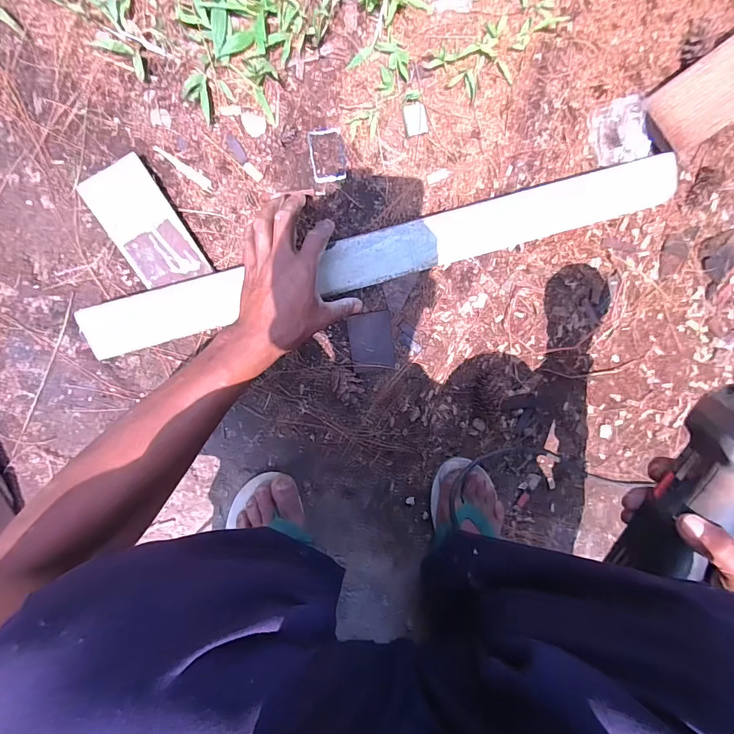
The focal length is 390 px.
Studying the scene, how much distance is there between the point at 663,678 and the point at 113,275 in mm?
607

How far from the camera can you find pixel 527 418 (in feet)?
1.86

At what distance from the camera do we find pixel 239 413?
52.6 centimetres

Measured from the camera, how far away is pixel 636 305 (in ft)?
1.81

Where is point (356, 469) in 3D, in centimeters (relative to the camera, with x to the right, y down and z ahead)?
(-1.4, 14.4, 55.4)

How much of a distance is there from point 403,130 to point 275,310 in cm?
29.5

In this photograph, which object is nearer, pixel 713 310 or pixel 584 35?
pixel 584 35

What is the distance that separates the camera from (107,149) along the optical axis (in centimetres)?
45.8

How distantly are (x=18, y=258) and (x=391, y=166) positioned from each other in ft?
1.50

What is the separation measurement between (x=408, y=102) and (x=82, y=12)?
367 mm

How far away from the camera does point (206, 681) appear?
16.1 cm

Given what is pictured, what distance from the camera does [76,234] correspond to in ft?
1.54

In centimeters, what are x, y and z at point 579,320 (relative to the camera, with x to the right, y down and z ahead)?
(30.7, -6.8, 55.1)

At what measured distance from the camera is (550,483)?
587mm

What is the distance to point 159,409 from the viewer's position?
1.112 ft

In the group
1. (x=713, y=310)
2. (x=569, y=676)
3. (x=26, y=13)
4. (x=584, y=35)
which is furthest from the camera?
(x=713, y=310)

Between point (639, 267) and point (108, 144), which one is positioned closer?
point (108, 144)

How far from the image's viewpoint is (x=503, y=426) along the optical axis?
0.57m

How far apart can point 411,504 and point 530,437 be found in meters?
0.20

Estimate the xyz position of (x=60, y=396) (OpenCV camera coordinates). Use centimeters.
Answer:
(-37.2, 3.5, 48.7)

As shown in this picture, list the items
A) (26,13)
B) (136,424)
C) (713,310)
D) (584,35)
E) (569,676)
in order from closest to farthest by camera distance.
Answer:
(569,676), (136,424), (26,13), (584,35), (713,310)

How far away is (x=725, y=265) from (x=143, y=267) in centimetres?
79.7

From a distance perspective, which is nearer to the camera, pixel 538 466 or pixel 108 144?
pixel 108 144
